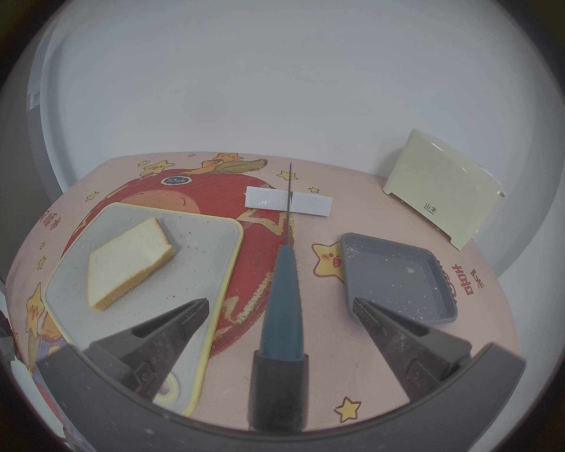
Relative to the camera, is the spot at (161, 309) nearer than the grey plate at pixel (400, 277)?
Yep
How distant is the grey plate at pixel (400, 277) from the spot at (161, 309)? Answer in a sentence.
It's about 237 millimeters.
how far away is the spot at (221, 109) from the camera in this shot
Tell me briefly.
Approximately 298 millimeters.
